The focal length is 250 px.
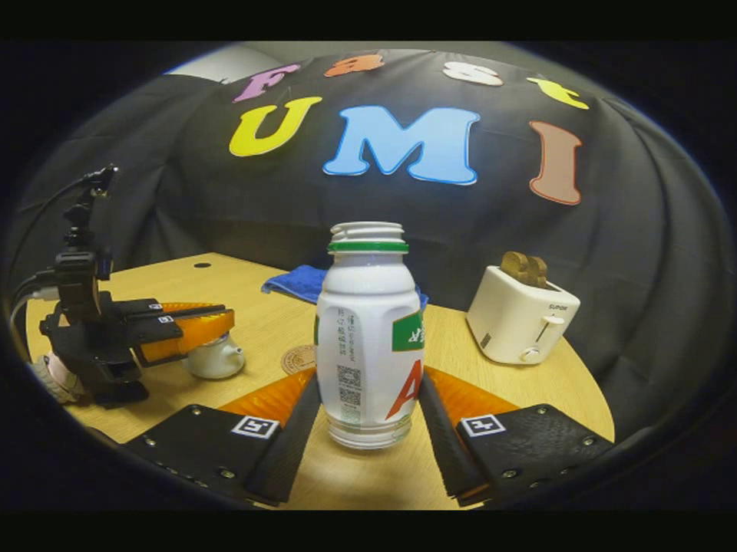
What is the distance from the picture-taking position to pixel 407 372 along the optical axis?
0.114 m

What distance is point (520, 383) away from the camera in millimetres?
296

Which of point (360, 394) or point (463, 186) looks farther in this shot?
point (463, 186)

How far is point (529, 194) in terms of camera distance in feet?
1.538

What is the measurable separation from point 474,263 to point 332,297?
0.514 metres

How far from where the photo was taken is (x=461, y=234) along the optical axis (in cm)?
54.4

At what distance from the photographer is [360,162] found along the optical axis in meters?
0.561

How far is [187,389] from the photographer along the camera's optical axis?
191mm

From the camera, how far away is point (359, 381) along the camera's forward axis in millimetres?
108

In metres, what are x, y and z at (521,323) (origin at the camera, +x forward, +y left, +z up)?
(0.323, -0.230, -0.075)

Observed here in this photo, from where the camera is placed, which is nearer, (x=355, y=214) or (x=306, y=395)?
(x=306, y=395)

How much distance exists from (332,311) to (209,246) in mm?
866

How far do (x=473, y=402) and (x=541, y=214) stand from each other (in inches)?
22.51

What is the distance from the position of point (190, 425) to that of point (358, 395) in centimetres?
8.0

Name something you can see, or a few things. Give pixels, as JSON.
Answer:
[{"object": "water bottle", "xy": [368, 336]}]

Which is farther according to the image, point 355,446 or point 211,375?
point 211,375

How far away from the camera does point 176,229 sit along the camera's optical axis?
724mm

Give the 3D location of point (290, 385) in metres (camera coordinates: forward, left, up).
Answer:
(0.115, 0.040, -0.063)
